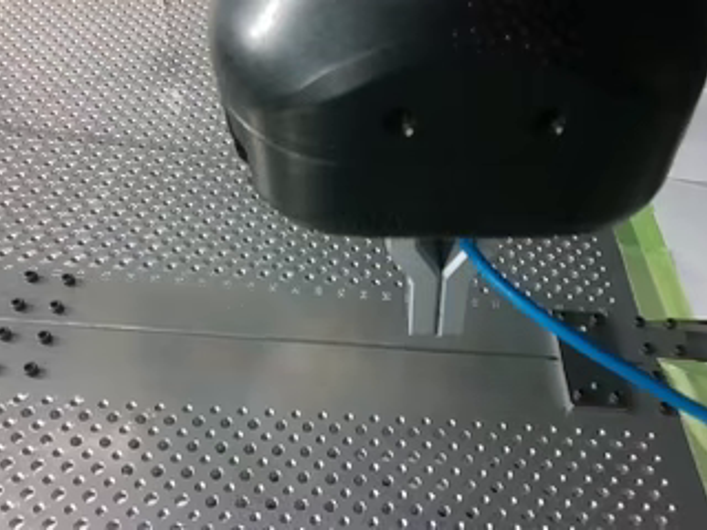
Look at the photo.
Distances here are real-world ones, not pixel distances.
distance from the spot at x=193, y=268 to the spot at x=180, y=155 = 155 mm.
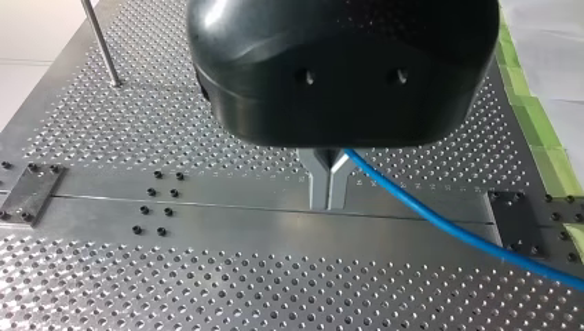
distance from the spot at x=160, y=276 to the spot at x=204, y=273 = 49 mm.
